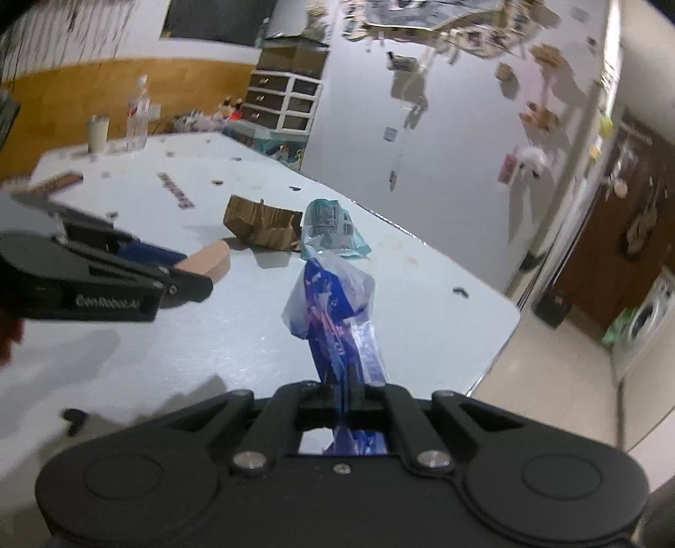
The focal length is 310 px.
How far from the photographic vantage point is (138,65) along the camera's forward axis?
3.230 feet

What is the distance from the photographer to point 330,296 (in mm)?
132

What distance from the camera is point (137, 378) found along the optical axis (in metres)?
0.210

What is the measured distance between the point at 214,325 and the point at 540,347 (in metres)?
2.066

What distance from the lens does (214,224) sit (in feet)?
1.472

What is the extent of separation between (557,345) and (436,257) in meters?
1.916

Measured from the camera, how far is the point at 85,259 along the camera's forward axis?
10.2 cm

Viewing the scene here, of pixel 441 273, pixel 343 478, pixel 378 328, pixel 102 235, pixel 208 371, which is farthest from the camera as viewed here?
pixel 441 273

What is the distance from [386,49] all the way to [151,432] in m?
1.407

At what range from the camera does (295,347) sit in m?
0.293

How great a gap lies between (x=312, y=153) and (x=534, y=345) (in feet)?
5.811

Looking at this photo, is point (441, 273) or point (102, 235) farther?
point (441, 273)

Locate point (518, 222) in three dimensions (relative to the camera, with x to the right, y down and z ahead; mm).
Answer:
(561, -228, 897)

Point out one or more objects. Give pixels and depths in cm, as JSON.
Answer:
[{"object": "blue plastic wrapper", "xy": [333, 312], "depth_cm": 13.0}]

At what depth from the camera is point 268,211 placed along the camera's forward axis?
1.438 feet

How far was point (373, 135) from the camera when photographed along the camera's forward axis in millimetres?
1184

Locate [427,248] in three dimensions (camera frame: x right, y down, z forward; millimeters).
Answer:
(150, -80, 567)

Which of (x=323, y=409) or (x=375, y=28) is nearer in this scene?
(x=323, y=409)
